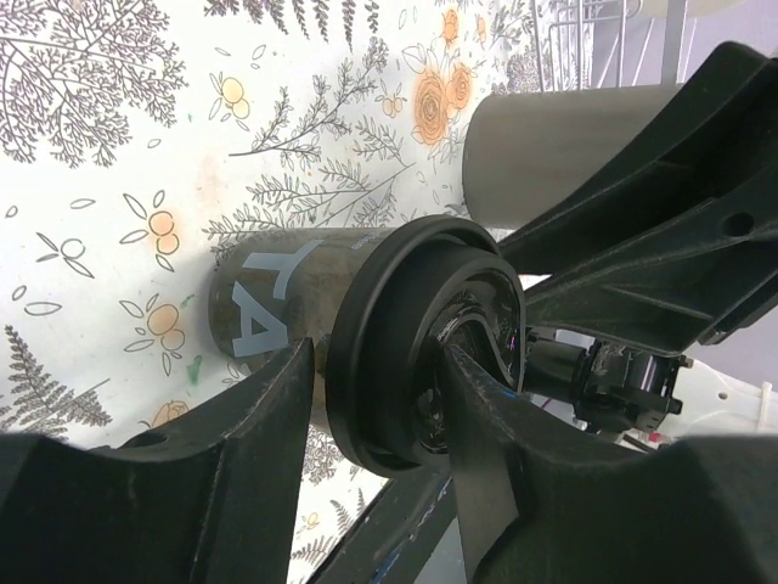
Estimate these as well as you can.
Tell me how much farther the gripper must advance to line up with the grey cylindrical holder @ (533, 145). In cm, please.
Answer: 20.4cm.
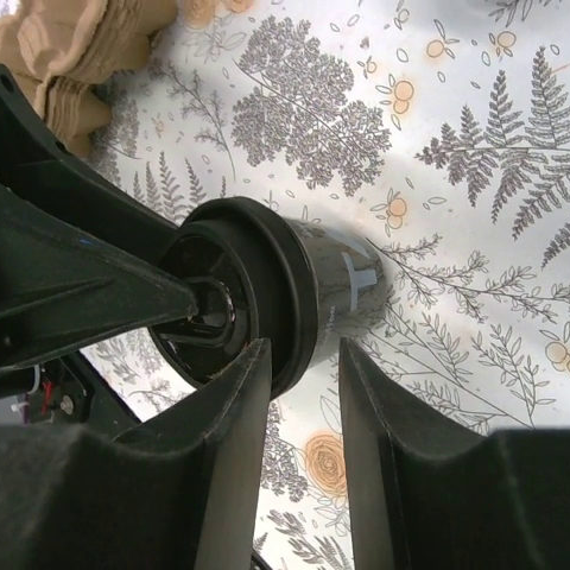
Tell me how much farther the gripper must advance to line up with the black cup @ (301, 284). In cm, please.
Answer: 3.2cm.
